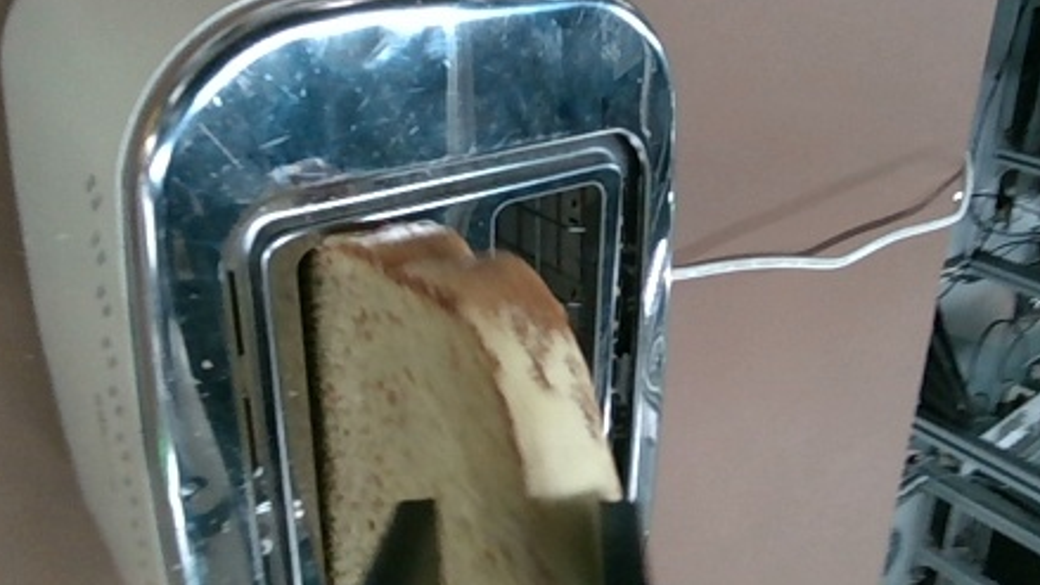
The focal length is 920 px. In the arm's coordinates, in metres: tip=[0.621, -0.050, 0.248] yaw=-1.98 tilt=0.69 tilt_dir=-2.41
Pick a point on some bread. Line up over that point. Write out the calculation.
Bread: pixel (444, 425)
Going straight down, the gripper lands at: (510, 540)
Offset right in the picture ≈ 0.000 m
Offset up in the picture ≈ 0.012 m
Picture right, in the arm's axes = (cos(yaw), sin(yaw)) = (cos(-1.98), sin(-1.98)) = (-0.398, -0.917)
Picture up, in the arm's axes = (-sin(yaw), cos(yaw)) = (0.917, -0.398)
Move = offset right · picture right + offset up · picture up = 0.000 · (-0.398, -0.917) + 0.012 · (0.917, -0.398) = (0.011, -0.005) m
New position = tip + move = (0.621, -0.050) + (0.011, -0.005) = (0.632, -0.055) m
Distance to move = √(0.011² + (-0.005)²) = 0.012 m
Lined up already (within 0.02 m)? 0.012 < 0.02, so yes
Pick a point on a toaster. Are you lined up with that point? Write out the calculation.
Toaster: pixel (76, 235)
Going straight down, the gripper lands at: (510, 540)
Offset right in the picture ≈ -0.044 m
Offset up in the picture ≈ 0.036 m
Picture right, in the arm's axes = (cos(yaw), sin(yaw)) = (cos(-1.98), sin(-1.98)) = (-0.398, -0.917)
Picture up, in the arm's axes = (-sin(yaw), cos(yaw)) = (0.917, -0.398)
Move = offset right · picture right + offset up · picture up = -0.044 · (-0.398, -0.917) + 0.036 · (0.917, -0.398) = (0.051, 0.026) m
New position = tip + move = (0.621, -0.050) + (0.051, 0.026) = (0.672, -0.024) m
Distance to move = √(0.051² + 0.026²) = 0.057 m
Lined up (within 0.02 m)? 0.057 ≥ 0.02, so no
